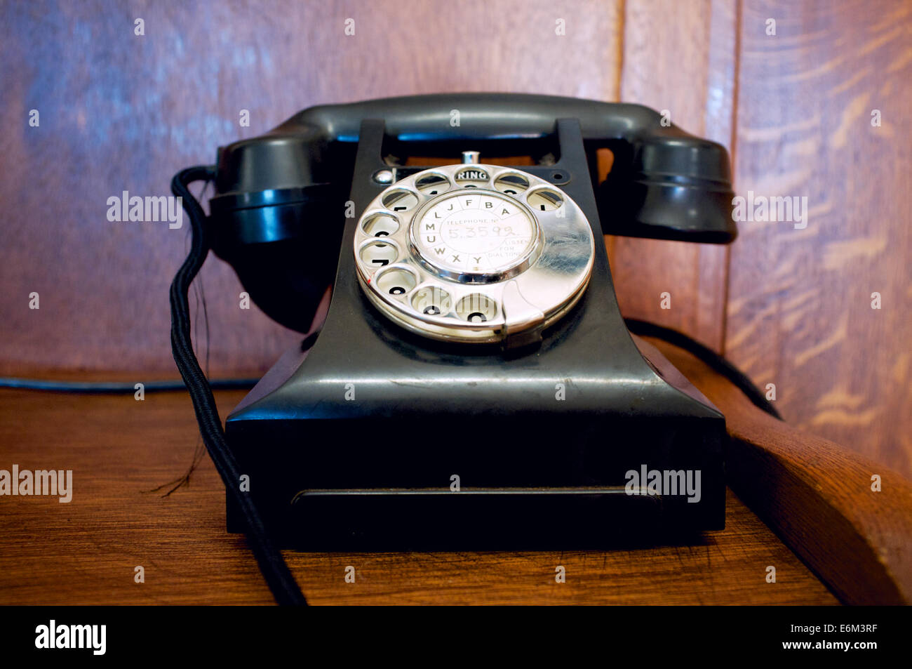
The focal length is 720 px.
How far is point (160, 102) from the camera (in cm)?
39.7
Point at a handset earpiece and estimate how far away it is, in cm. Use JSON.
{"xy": [279, 224], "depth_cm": 29.3}
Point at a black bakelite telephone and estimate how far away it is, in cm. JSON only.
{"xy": [459, 327], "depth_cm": 23.1}
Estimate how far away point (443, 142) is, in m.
0.324
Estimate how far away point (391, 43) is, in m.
0.397
